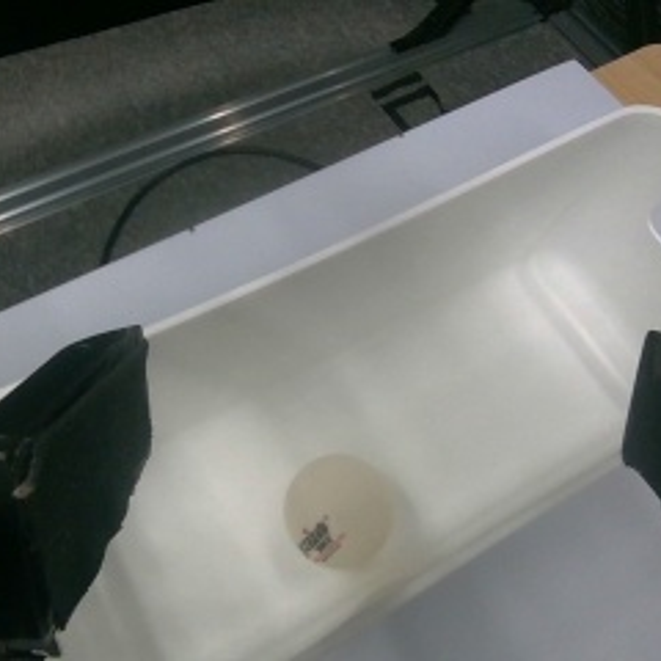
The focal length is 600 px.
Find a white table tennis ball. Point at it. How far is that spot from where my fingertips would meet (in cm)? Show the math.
Where the fingertips would meet: at (374, 364), depth ~ 11.2 cm
White table tennis ball: at (337, 505), depth ~ 24.2 cm
Forward = object depth - fingertip depth = 24.2 - 11.2 = 13.0 cm
Right of the fingertips ~ -0.4 cm
Down from the fingertips ~ 6.5 cm
Distance = sqrt(forward**2 + right**2 + down**2) = sqrt(13.0**2 + (-0.4)**2 + 6.5**2) = 14.5 cm
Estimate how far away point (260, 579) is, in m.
0.230
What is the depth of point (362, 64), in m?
1.232
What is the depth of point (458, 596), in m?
0.230
